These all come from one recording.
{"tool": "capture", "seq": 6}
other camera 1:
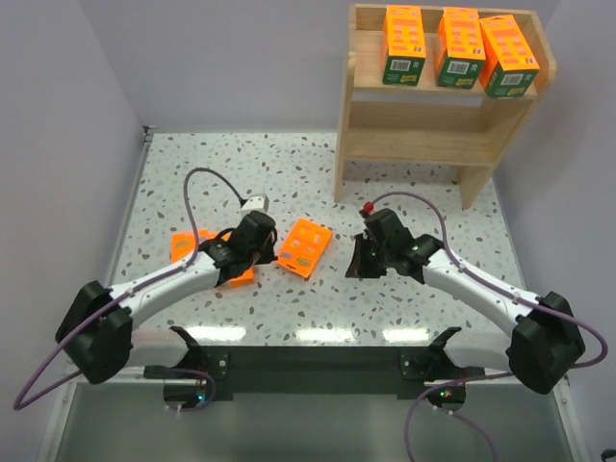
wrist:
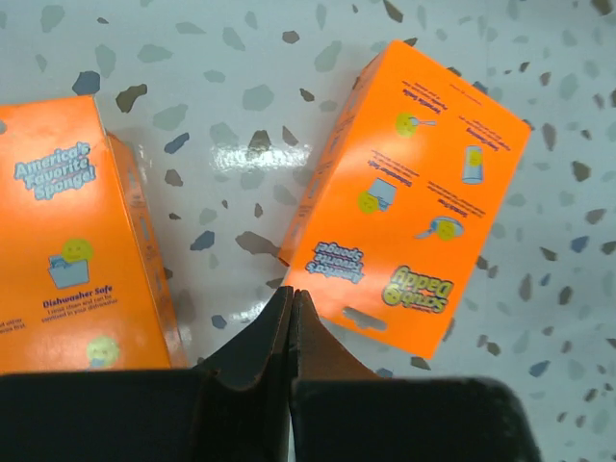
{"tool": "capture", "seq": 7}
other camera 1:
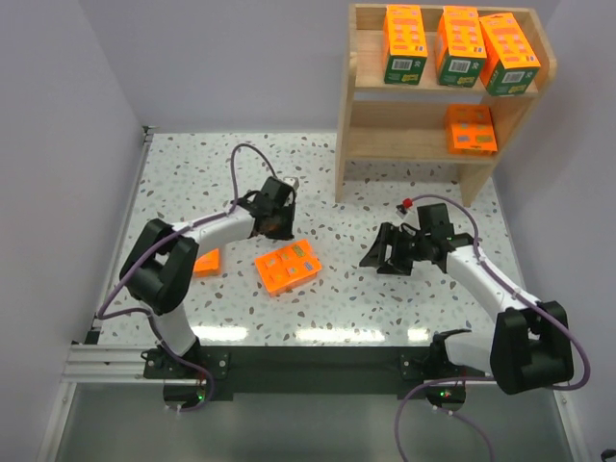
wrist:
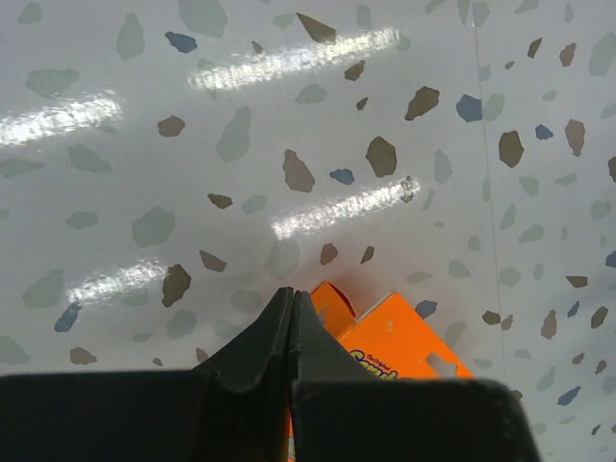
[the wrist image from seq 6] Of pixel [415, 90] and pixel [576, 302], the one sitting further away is pixel [576, 302].
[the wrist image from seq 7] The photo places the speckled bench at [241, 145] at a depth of 15.7 cm.
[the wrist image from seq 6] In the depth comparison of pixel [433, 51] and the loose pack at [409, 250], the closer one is the loose pack at [409, 250].
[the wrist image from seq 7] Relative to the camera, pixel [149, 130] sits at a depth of 14.7 cm.
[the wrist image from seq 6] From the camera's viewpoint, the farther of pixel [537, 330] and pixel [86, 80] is pixel [537, 330].
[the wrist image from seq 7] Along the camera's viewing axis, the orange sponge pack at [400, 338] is 15.3 cm out.
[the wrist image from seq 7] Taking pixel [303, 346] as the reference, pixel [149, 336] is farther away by 8.2 cm.
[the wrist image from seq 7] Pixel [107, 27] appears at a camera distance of 13.4 cm.
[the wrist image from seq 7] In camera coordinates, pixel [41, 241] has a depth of 14.9 cm.
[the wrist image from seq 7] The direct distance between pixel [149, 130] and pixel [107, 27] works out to 3.8 cm.
